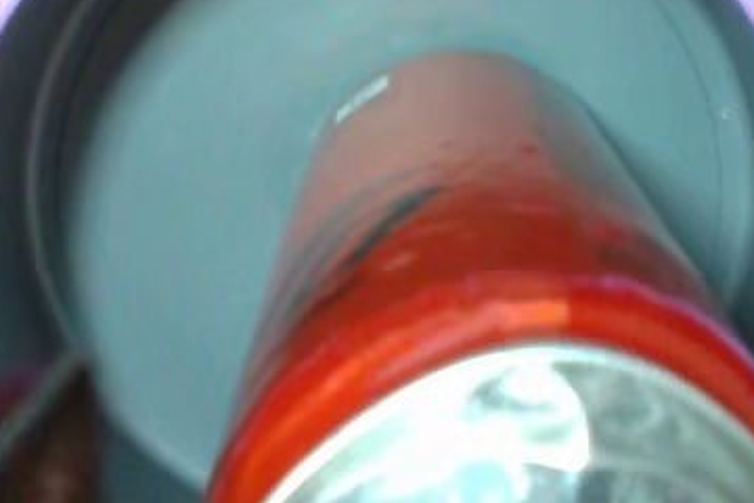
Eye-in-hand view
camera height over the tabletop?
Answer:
About 0.233 meters.
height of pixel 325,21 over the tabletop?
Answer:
About 0.000 meters.
